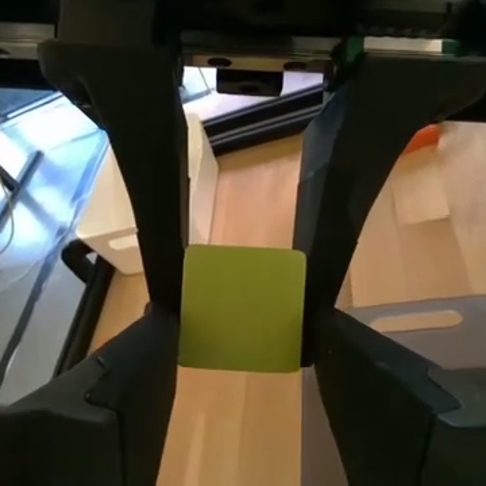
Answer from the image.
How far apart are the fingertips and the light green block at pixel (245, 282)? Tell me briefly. 0.4 inches in a straight line.
